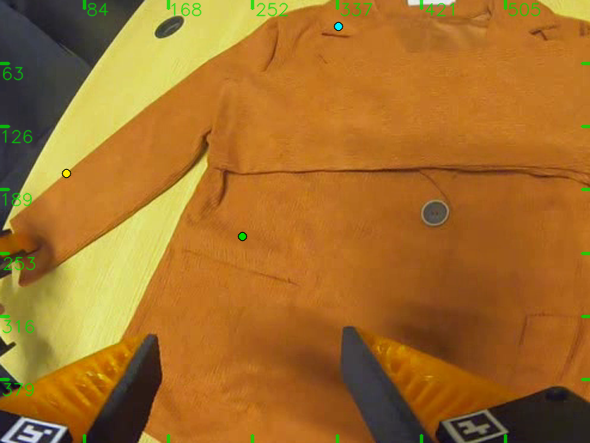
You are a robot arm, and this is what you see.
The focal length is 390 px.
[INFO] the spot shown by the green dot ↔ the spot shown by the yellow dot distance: 312 millimeters
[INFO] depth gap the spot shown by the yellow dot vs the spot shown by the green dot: 125 millimeters
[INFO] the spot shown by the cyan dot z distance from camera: 400 millimeters
